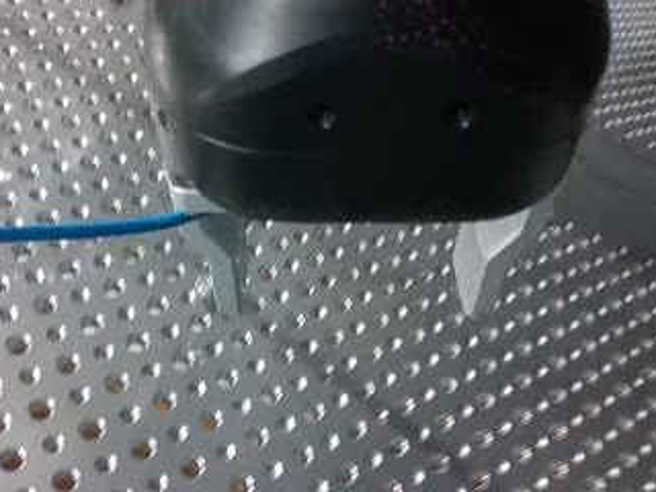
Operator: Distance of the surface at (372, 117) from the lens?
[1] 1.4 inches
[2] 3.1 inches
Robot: [2] 3.1 inches
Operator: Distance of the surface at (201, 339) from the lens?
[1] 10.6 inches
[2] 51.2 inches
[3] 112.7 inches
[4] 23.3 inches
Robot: [1] 10.6 inches
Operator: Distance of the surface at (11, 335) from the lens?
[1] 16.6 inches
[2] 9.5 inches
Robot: [2] 9.5 inches
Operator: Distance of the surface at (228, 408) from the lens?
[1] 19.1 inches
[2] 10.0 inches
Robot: [2] 10.0 inches
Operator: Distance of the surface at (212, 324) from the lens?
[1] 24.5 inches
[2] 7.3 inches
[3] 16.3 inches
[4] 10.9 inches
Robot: [4] 10.9 inches
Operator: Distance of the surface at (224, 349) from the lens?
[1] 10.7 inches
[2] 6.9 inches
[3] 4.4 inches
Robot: [1] 10.7 inches
